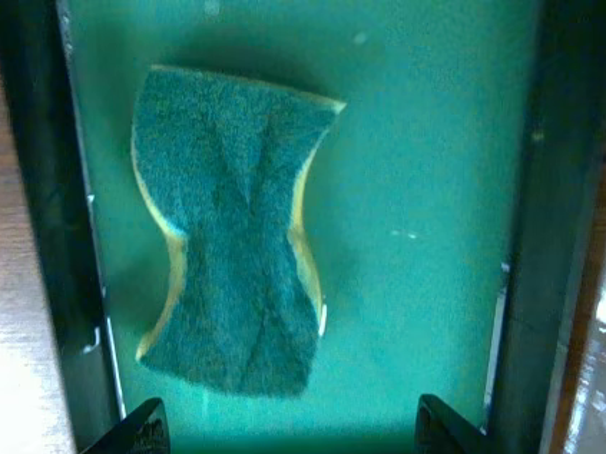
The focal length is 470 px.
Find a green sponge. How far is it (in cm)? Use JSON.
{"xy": [228, 131], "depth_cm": 15.3}
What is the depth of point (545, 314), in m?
0.181
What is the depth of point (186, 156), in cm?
15.4
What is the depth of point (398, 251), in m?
0.199
